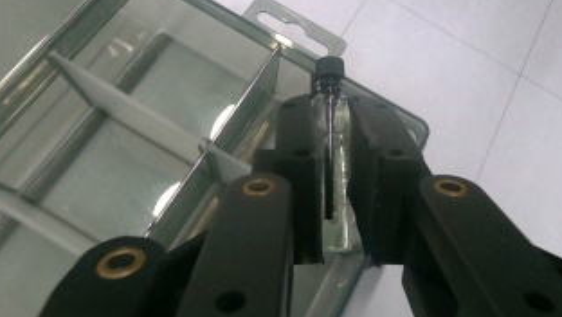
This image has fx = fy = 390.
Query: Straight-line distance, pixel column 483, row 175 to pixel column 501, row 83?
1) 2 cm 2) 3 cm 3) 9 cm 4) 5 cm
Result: 4
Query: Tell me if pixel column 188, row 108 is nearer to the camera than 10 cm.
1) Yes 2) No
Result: 2
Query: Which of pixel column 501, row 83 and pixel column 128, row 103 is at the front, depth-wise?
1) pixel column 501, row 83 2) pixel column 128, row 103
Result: 2
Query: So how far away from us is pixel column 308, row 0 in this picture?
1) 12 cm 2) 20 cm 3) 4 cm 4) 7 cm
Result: 2
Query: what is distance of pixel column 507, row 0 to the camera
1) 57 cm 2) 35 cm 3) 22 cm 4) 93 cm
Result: 3
